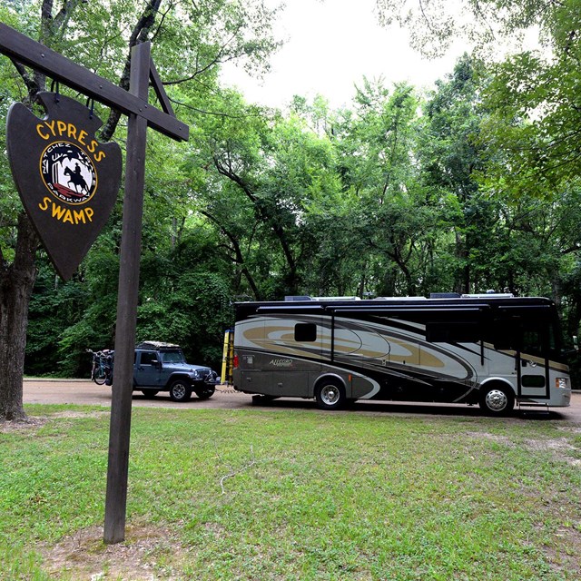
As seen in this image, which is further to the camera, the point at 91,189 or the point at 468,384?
the point at 468,384

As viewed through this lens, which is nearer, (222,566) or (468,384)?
(222,566)

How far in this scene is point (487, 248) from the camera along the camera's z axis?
2016cm

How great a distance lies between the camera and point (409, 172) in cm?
2102

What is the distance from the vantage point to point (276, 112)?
14523 mm

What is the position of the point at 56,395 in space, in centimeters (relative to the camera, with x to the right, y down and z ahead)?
(-820, 368, 1638)

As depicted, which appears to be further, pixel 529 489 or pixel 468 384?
pixel 468 384

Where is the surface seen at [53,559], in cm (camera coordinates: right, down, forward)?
(-183, 208, 361)

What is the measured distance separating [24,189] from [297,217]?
20.9 m

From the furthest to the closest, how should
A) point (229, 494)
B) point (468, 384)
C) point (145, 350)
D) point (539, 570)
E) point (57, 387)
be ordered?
point (57, 387) → point (145, 350) → point (468, 384) → point (229, 494) → point (539, 570)

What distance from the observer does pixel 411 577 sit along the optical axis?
3281 mm

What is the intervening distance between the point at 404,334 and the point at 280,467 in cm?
735

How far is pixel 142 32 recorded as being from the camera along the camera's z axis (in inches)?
423

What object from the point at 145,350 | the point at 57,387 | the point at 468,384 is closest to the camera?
the point at 468,384

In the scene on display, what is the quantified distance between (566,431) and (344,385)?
537 centimetres

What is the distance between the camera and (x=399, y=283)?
75.3 feet

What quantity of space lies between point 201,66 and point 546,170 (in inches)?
361

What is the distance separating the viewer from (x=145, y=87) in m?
4.21

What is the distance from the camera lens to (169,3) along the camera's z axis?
11.1 metres

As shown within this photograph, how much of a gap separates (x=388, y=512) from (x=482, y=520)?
0.85 metres

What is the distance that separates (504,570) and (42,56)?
15.9 ft

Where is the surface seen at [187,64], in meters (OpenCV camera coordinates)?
(-2.82, -6.21, 12.80)

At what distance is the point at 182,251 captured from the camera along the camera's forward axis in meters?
24.5
